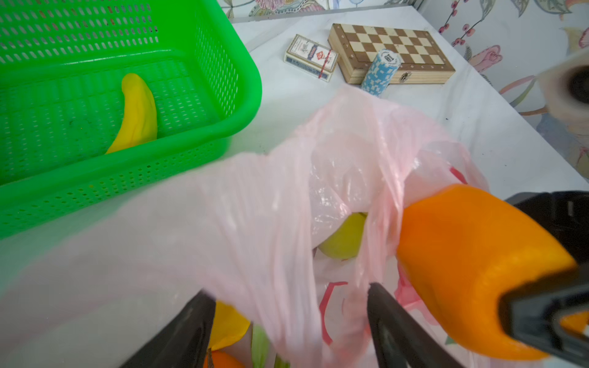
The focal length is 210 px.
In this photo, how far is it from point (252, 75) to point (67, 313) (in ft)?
0.86

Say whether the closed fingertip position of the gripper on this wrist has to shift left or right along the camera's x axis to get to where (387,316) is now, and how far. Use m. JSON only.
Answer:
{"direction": "right", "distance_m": 0.036}

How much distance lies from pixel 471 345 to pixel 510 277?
3.4 cm

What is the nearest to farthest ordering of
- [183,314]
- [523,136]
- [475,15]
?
[183,314] → [523,136] → [475,15]

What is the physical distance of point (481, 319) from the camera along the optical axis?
83mm

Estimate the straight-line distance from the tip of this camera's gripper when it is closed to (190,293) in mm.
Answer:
158

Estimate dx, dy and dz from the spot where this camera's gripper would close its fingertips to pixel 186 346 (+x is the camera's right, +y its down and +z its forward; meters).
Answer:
(-0.035, 0.003, -0.023)

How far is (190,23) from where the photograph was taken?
295 mm

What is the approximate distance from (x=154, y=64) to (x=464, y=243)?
0.40 meters

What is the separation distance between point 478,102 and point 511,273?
0.52 meters

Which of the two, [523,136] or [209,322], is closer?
[209,322]

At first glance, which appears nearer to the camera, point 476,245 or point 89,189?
point 476,245

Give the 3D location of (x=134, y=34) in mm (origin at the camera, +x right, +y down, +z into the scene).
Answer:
(-222, -190, 290)

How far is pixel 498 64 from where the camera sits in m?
0.52

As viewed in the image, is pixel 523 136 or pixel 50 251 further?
pixel 523 136

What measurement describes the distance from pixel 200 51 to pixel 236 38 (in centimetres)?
9.7

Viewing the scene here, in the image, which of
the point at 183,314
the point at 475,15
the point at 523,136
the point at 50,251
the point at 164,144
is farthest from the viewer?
the point at 475,15

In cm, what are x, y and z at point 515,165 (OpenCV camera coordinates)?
(42.1, -2.3, 38.6)

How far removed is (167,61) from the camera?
31.3cm

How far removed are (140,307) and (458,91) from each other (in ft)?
2.08

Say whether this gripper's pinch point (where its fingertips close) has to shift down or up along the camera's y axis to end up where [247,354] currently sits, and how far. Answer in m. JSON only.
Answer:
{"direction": "down", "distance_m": 0.099}

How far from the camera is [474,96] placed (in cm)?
45.2

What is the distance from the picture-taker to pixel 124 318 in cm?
18.6

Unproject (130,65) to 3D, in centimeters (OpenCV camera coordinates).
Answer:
(-23.1, -15.2, 29.5)

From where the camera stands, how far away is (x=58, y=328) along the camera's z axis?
0.17 metres

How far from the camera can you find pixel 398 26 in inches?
20.14

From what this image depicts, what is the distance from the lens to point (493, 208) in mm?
91
